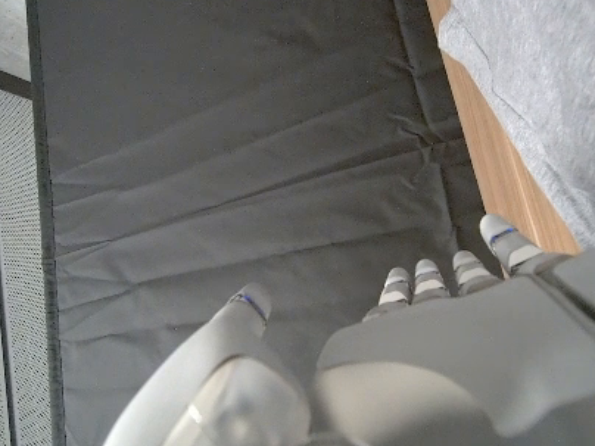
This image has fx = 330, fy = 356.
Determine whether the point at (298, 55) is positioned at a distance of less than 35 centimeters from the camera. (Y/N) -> N
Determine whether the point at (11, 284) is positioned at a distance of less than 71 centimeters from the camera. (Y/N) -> N
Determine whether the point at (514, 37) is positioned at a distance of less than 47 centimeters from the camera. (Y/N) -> Y
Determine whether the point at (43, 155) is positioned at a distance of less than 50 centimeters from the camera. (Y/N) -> N
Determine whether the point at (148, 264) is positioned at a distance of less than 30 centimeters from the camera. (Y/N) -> N
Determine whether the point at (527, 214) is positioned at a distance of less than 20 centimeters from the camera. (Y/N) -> N
